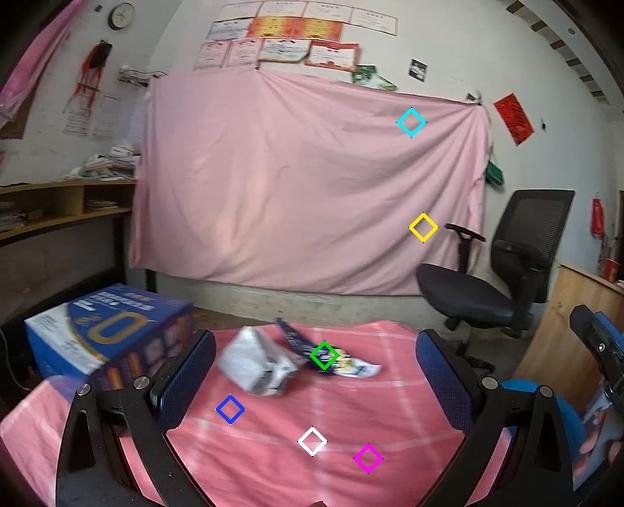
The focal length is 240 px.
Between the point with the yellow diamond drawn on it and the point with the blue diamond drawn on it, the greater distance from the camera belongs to the point with the yellow diamond drawn on it.
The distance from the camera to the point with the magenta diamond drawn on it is 152 mm.
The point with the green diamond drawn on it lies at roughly 281 mm from the camera.
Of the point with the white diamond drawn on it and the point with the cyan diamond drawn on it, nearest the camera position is the point with the white diamond drawn on it.
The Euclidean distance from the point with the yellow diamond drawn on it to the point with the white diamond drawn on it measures 1137 mm.
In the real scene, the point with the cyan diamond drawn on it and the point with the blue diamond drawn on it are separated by 1303 mm, point to point.
